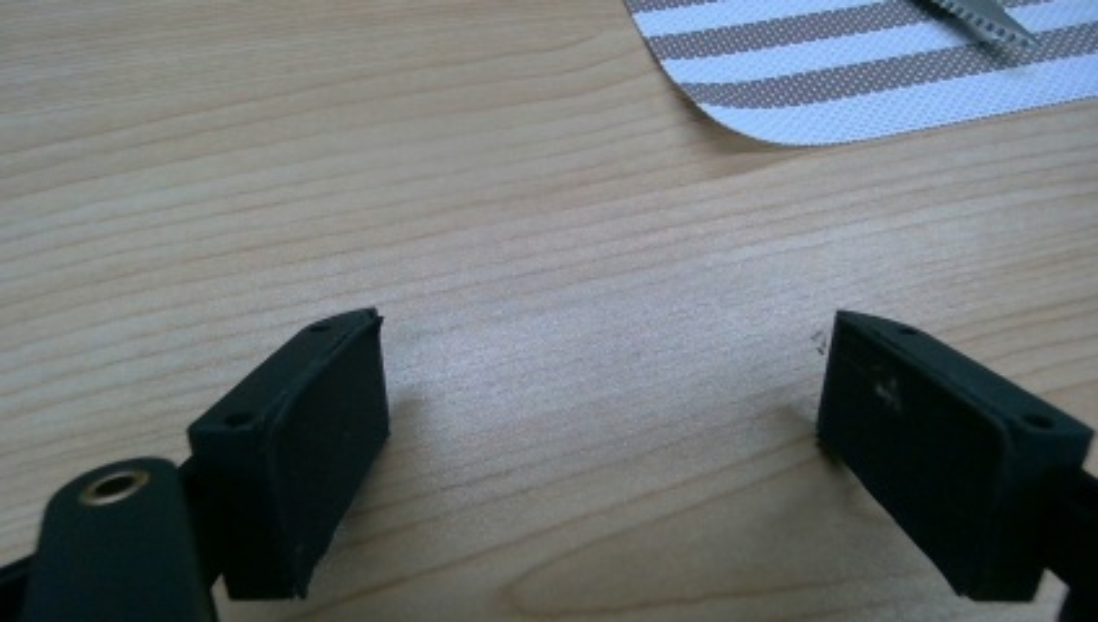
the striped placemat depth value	5.8 inches
